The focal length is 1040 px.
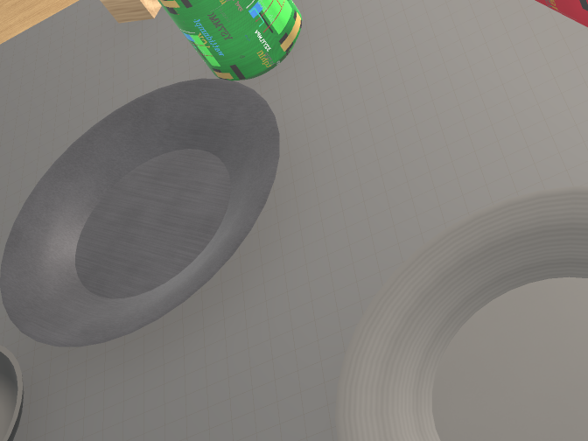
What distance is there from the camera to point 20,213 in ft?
1.977

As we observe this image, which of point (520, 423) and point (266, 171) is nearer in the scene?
point (520, 423)

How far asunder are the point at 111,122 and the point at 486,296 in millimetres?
283

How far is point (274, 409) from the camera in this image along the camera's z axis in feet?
1.476

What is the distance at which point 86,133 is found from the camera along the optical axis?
62.1 centimetres

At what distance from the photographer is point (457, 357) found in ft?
1.362

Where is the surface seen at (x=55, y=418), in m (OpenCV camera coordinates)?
(-0.118, 0.098, 0.513)

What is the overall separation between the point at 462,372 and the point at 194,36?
0.879 ft

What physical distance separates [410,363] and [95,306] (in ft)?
0.631

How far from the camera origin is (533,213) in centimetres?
42.7

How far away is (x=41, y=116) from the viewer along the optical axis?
701mm

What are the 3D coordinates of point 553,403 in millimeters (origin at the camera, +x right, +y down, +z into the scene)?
(95, 67, 382)

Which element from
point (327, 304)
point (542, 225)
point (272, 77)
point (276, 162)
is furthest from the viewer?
point (272, 77)

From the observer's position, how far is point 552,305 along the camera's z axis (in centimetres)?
40.8

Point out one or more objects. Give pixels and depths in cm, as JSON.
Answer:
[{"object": "plate", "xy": [139, 213], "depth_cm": 57.5}]

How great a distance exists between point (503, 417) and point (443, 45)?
8.89 inches

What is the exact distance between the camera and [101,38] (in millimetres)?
726
